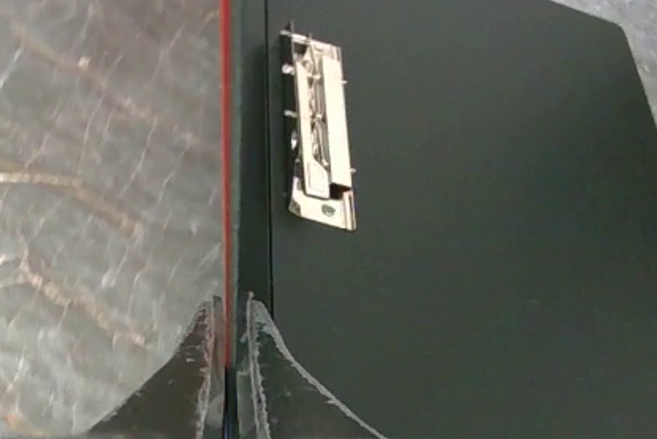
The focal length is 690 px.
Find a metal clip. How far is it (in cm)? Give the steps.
Location: (320, 173)
Opposite edges: (291, 131), (347, 129)
Apparent size = √((347 - 291)² + (131 - 129)²) = 56 px
Actual size ≈ 2.5 cm
Distance = focal length · actual size / apparent size = 690 · 2.5 / 56 = 30.8 cm
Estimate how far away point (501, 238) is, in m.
0.309
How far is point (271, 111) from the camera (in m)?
0.289
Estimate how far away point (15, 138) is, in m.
0.266
